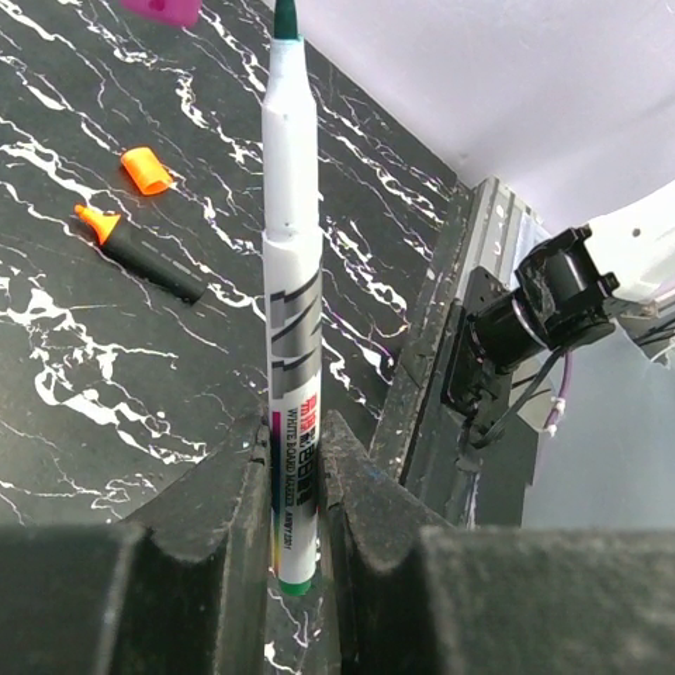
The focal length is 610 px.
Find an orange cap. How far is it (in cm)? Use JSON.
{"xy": [138, 161], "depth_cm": 44.0}
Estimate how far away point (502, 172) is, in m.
0.768
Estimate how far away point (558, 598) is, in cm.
3.2
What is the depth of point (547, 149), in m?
0.731
